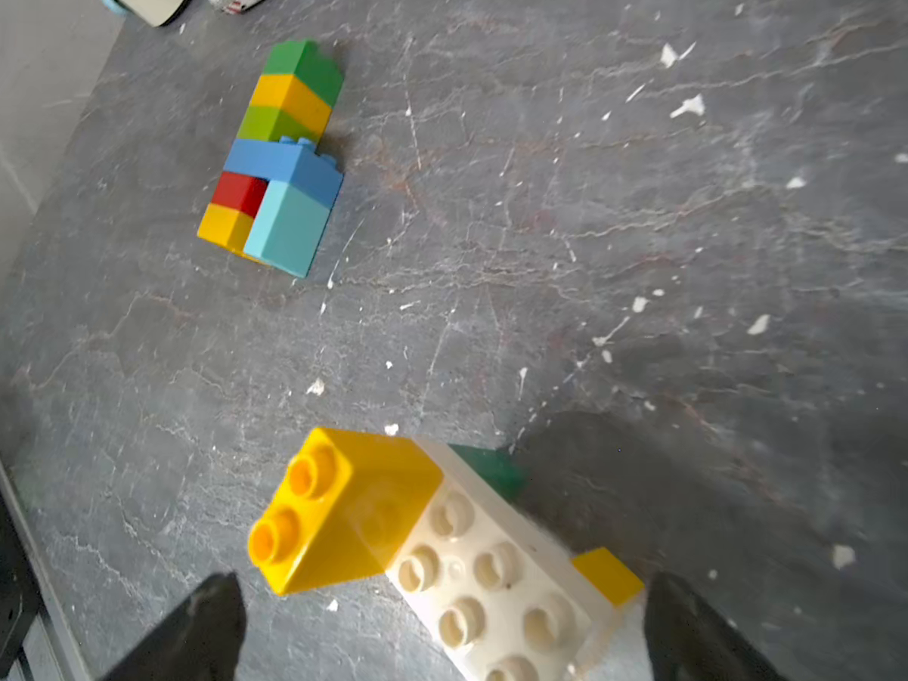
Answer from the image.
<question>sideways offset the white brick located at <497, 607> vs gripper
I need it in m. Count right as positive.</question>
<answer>0.01</answer>
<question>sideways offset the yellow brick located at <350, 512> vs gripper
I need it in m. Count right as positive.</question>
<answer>-0.02</answer>
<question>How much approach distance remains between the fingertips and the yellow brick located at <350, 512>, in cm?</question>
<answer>2</answer>
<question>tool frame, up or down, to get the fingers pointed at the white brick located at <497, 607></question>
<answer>down</answer>
